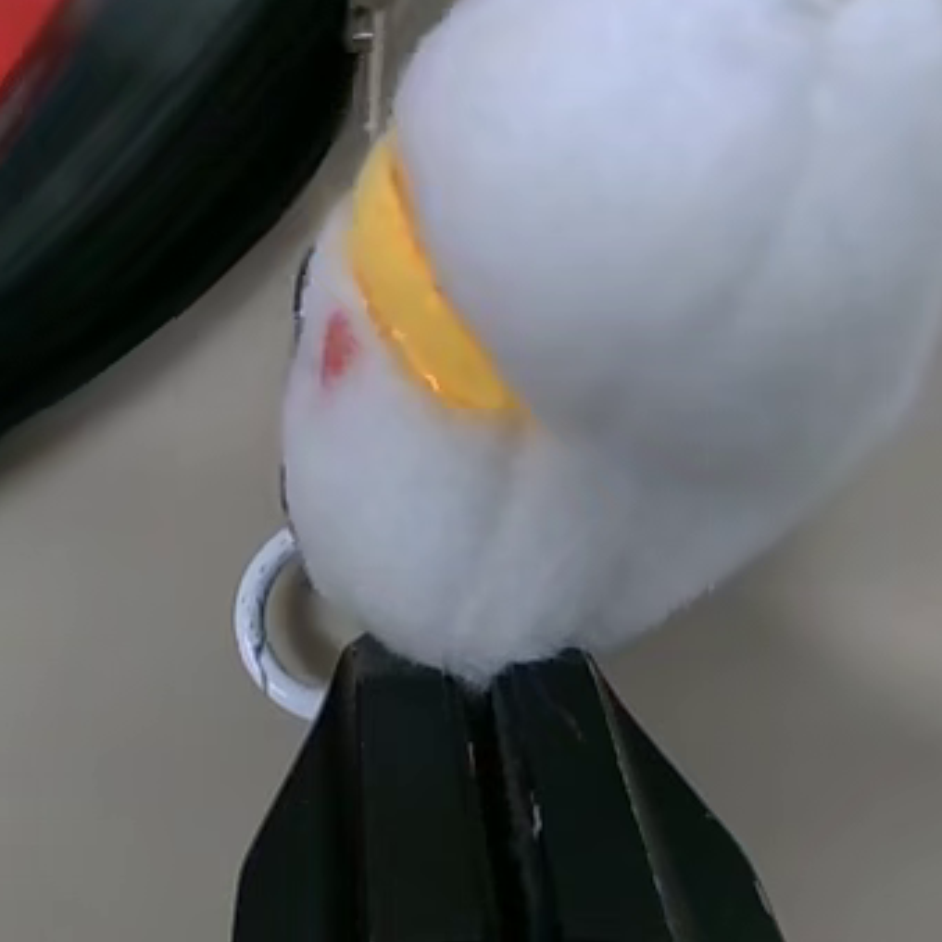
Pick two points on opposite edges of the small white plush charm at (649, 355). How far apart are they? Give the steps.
Actual size: about 3.9 cm
Edge pixels: (345, 192), (852, 463)
Apparent size = sqrt((852 - 345)^2 + (463 - 192)^2) = 575 px
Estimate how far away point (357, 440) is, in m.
0.077
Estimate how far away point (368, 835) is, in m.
0.065
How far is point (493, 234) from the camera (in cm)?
6.4
